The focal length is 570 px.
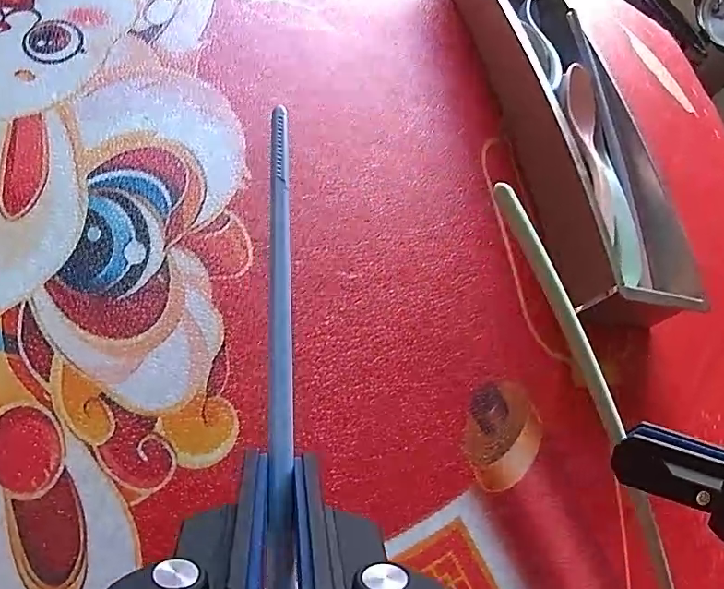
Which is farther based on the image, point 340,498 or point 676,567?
point 676,567

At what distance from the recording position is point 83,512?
0.459 ft

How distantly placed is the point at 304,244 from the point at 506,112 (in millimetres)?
170

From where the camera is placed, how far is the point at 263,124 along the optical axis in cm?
23.1

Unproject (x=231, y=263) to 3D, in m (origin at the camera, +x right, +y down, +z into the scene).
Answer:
(-0.046, -0.011, 0.196)

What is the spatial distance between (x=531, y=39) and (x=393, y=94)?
12.3 cm

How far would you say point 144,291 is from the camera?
177mm

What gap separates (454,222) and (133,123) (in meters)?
0.15

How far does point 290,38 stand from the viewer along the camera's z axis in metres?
0.26

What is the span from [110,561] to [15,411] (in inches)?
2.08

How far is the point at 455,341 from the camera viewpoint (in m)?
0.23

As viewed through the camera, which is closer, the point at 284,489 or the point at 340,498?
the point at 284,489

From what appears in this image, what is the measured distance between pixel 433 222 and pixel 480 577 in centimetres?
14.9

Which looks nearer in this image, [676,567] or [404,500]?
[404,500]

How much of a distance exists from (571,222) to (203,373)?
0.623ft

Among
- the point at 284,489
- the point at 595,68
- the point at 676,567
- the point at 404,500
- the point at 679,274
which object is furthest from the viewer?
the point at 595,68

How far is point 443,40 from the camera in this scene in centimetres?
32.7

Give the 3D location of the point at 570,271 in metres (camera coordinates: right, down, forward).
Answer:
(0.103, -0.012, 0.267)

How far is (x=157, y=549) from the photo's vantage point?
14.6 centimetres

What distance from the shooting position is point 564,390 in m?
0.25

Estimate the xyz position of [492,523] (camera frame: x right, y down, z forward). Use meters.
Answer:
(0.053, 0.087, 0.203)

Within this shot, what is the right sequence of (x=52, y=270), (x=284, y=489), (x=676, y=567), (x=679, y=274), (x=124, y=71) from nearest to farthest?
1. (x=284, y=489)
2. (x=52, y=270)
3. (x=124, y=71)
4. (x=676, y=567)
5. (x=679, y=274)

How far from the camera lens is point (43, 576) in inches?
4.98
